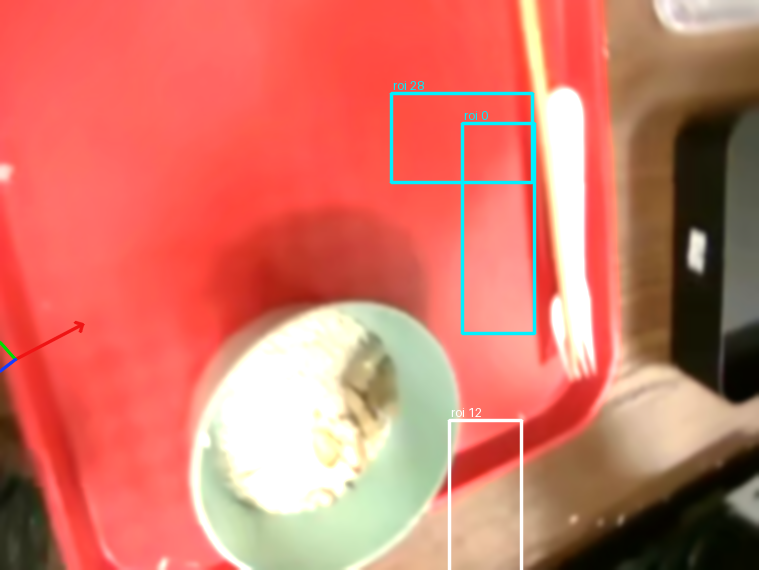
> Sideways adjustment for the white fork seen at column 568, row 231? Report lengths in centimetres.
right 8 cm
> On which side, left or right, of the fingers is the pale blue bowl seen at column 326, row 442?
left
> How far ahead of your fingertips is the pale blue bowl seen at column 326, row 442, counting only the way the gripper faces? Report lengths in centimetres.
approx. 20 cm
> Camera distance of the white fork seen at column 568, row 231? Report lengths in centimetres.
approx. 41 cm
